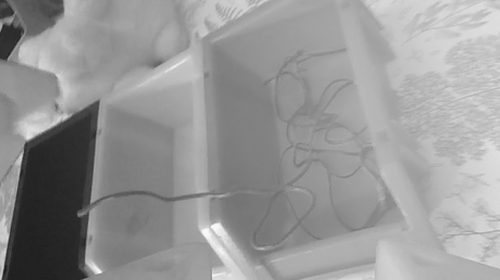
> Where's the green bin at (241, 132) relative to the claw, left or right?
Left
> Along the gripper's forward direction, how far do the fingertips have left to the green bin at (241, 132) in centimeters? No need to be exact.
Roughly 20cm
